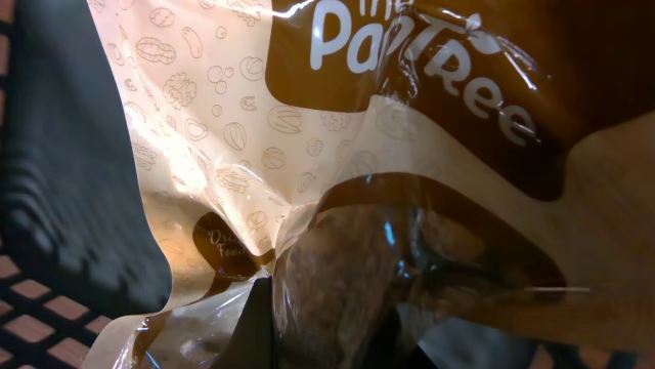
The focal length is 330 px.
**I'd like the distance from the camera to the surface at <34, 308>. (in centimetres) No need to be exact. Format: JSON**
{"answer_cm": 21}

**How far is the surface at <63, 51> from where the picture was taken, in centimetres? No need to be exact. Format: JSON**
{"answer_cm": 24}

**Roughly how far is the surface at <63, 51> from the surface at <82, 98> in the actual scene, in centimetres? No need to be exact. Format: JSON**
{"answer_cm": 4}

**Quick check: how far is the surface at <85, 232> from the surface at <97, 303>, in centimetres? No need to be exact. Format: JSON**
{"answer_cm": 5}

